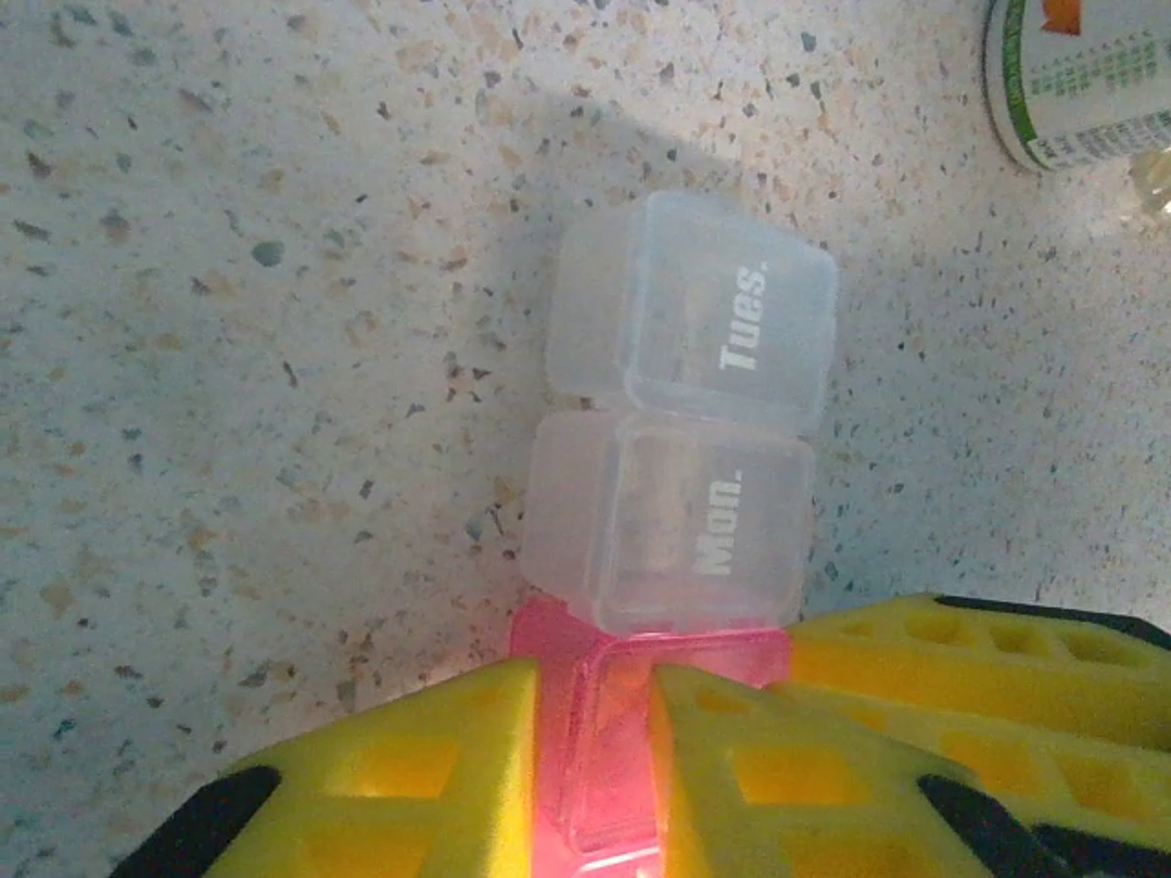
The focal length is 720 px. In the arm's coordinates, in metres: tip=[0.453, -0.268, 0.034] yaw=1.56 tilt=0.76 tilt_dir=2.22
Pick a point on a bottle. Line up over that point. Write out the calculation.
Bottle: pixel (1074, 68)
Where the gripper would land: (595, 699)
Gap right in the picture ≈ 0.127 m
Gap up in the picture ≈ 0.114 m
Picture right, in the arm's axes = (cos(yaw), sin(yaw)) = (cos(1.56), sin(1.56)) = (0.011, 1.000)
Picture up, in the arm's axes = (-sin(yaw), cos(yaw)) = (-1.000, 0.011)
Move = gap right * picture right + gap up * picture up = 0.127 * (0.011, 1.000) + 0.114 * (-1.000, 0.011) = (-0.113, 0.128) m
New position = tip + move = (0.453, -0.268) + (-0.113, 0.128) = (0.340, -0.140) m
Distance to move = sqrt((-0.113)^2 + 0.128^2) = 0.171 m
Lined up before moving (within 0.02 m)? 0.171 >= 0.02, so no
